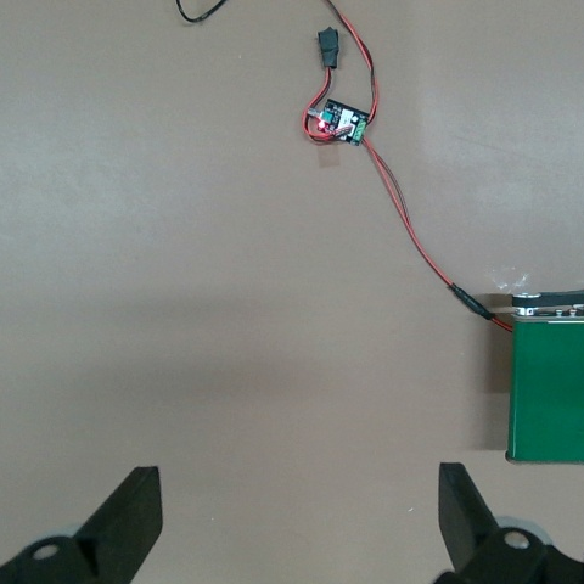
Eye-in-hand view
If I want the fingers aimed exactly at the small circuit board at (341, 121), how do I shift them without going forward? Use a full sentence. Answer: To point right at the small circuit board, I need to shift 19 mm right and 221 mm up.
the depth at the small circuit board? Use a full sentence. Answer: The estimated depth of the small circuit board from the camera is 507 mm.
